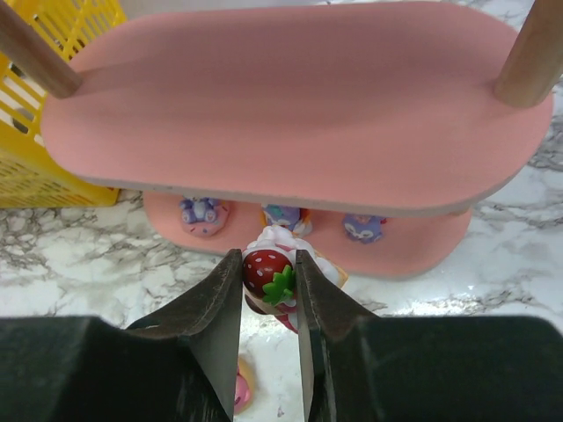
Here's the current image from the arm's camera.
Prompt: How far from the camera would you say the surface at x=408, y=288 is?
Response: 14.5 inches

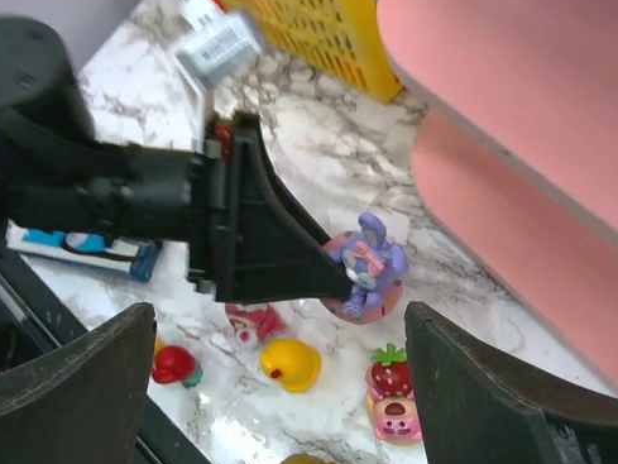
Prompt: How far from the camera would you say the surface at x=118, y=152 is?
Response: 10.8 inches

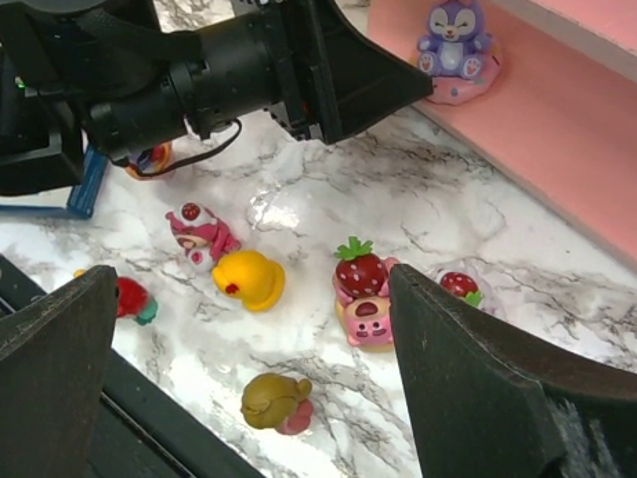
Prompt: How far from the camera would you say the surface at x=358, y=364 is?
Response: 14.9 inches

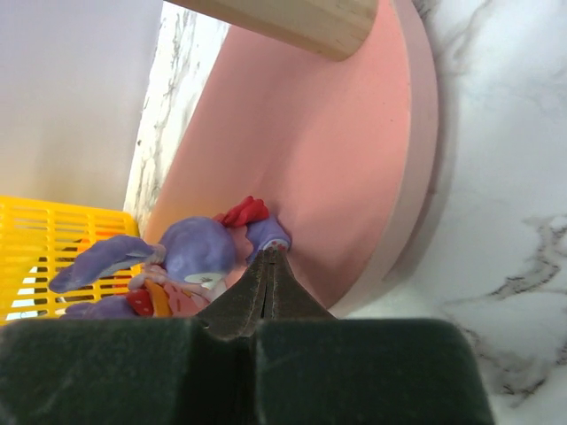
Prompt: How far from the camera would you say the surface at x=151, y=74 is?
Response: 19.2 inches

